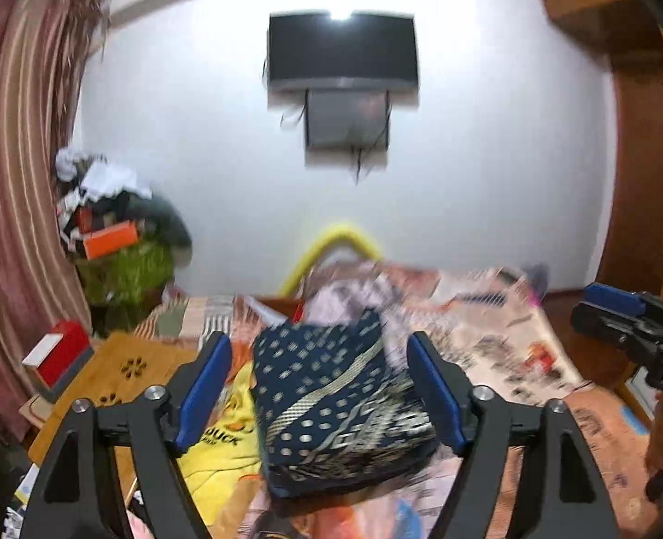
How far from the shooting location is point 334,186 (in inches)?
56.03

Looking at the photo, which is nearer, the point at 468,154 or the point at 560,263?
the point at 468,154

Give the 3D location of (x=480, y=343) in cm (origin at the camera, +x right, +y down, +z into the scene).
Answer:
(41.2, 20.4, 68.5)

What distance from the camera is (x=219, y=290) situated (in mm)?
1650

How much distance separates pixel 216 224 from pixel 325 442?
1.452 m

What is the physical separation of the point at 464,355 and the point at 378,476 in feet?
1.169

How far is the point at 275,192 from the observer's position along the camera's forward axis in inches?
56.31

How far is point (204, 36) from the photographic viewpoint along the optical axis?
3.467 feet

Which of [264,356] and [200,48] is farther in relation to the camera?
[200,48]

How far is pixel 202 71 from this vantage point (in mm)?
1147

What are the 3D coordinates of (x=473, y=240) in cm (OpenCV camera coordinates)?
(85.4, -16.6, 153.9)

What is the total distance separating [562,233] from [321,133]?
176.9 cm

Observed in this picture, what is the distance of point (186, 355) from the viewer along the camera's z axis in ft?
2.218

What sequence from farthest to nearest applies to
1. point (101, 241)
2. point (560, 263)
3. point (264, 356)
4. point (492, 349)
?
point (560, 263) > point (101, 241) > point (492, 349) > point (264, 356)

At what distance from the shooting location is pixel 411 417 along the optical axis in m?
0.291

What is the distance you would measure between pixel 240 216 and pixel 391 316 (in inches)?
42.54

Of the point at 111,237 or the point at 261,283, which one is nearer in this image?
the point at 111,237

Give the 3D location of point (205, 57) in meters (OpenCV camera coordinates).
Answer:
(-0.678, -1.162, 1.113)

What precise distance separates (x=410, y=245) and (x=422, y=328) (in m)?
0.912

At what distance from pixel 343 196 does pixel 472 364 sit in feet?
3.653

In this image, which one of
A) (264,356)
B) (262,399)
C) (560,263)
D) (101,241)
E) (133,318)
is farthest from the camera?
(560,263)

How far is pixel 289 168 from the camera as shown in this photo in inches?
54.39

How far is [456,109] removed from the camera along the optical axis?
1.245 m
